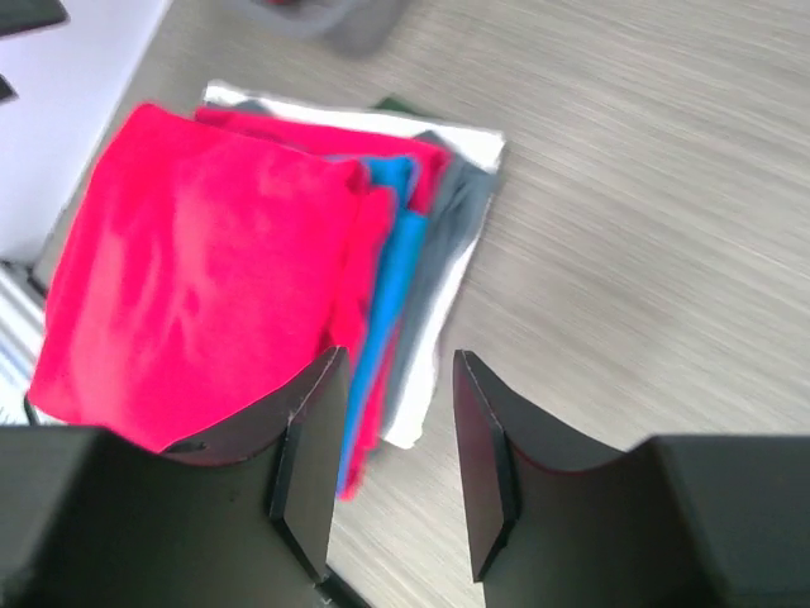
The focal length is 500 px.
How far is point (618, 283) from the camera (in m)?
0.305
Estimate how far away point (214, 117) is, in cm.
36.1
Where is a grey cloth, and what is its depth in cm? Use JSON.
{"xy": [468, 186], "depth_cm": 30.7}
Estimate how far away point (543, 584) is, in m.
0.065
